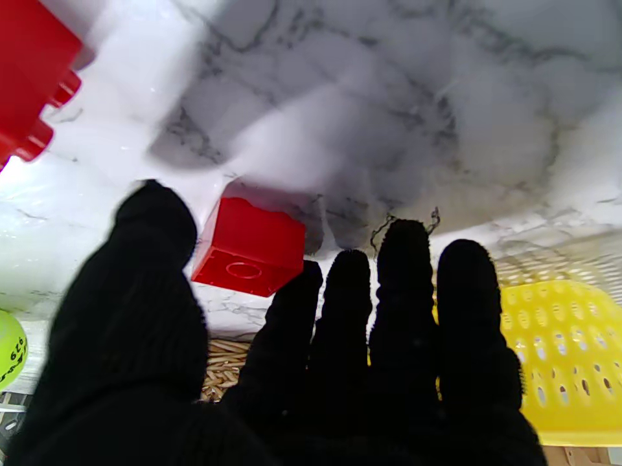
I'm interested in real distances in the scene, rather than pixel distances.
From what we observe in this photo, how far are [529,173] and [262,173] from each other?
82 millimetres

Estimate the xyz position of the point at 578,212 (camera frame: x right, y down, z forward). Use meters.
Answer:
(0.095, -0.007, 0.123)

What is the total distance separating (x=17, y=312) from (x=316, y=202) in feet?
0.85

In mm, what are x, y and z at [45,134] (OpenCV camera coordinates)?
(-53, -20, 72)

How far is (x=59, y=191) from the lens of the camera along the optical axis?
0.13m

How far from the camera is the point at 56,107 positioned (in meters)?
0.08

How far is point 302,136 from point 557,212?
0.312 ft

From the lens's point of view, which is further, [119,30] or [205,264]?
[205,264]

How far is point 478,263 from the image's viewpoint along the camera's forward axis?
0.374 ft

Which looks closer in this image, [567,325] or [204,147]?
[204,147]

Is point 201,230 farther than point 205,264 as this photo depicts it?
Yes

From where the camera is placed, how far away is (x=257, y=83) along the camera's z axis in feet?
0.28

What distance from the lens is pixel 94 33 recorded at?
78mm

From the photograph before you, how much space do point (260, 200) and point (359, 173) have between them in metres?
0.04

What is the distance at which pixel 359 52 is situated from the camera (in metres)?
0.08

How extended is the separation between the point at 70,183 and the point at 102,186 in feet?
0.04

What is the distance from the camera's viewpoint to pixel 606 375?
4.64 inches

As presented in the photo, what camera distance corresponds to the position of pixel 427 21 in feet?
0.24

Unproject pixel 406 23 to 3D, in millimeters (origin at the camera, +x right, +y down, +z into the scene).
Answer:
(19, -42, 73)

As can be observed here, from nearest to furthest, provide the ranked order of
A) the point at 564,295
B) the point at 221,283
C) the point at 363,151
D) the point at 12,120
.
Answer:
1. the point at 12,120
2. the point at 363,151
3. the point at 221,283
4. the point at 564,295

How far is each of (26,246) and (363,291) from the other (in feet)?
0.51

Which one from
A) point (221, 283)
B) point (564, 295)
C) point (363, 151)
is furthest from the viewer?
point (564, 295)

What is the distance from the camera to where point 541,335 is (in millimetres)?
138
